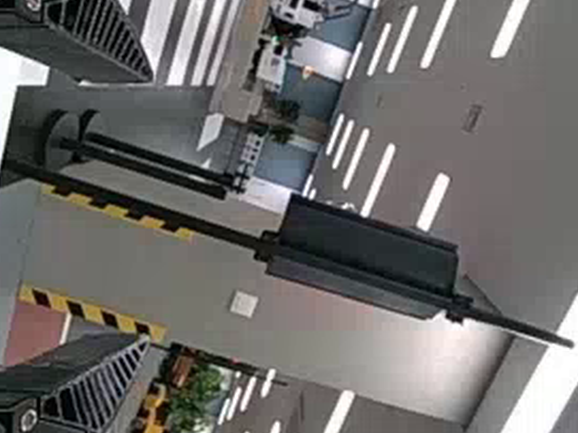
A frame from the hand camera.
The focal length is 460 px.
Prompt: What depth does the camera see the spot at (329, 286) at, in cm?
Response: Seen from the camera, the spot at (329, 286) lies at a depth of 178 centimetres.

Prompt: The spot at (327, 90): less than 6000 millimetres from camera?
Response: No

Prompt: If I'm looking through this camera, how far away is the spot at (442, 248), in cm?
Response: The camera is separated from the spot at (442, 248) by 178 centimetres.

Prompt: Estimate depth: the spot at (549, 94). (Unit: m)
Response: The spot at (549, 94) has a depth from the camera of 2.98 metres.

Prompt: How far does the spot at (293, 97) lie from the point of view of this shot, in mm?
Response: In this image, the depth of the spot at (293, 97) is roughly 11349 millimetres.

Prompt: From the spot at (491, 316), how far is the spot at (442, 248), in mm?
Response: distance from the spot at (491, 316) to the spot at (442, 248) is roughly 309 millimetres

